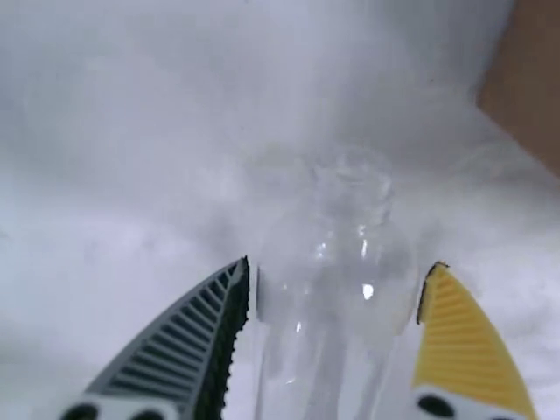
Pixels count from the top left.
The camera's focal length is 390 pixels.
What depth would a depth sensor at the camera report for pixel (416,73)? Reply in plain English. The camera is 4.2 inches from pixel (416,73).
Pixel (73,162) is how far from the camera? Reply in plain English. 4.9 inches.
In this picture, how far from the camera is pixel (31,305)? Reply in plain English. It's 6.0 inches away.
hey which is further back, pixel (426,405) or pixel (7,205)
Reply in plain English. Pixel (7,205) is the more distant one.
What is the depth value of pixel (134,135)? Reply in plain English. 4.7 inches from the camera.
